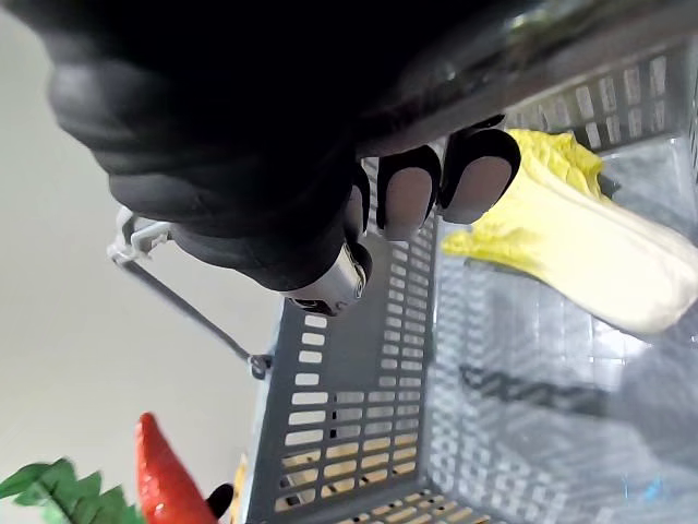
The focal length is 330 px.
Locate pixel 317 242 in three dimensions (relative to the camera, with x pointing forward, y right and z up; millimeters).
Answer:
(75, -5, 7)

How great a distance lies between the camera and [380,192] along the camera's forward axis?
4.08 inches

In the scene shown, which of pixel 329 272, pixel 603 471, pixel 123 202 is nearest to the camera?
pixel 123 202

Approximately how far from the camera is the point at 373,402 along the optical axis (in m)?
0.286

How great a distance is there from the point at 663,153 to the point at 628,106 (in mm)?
46

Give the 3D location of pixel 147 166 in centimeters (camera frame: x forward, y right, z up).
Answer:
(5.2, -3.0, 1.7)

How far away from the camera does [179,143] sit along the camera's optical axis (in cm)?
4.7

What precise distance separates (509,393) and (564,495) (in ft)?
0.248

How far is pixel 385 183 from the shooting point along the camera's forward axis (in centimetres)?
9.9

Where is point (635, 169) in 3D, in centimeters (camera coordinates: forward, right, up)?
(24.2, 21.9, 7.7)

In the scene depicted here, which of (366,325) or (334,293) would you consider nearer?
(334,293)

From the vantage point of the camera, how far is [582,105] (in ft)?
0.759

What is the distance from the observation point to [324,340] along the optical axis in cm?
25.0

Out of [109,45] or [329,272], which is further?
[329,272]

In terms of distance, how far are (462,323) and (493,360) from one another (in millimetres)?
42

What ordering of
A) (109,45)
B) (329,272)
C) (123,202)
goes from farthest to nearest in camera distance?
(329,272) → (123,202) → (109,45)

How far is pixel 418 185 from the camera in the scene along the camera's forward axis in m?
0.097

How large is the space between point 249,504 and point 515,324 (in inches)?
9.60

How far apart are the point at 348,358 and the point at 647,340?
210 mm

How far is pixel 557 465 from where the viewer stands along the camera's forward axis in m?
0.246

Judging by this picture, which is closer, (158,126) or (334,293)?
(158,126)

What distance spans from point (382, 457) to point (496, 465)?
0.094m

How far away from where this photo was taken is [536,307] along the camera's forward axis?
0.896 ft
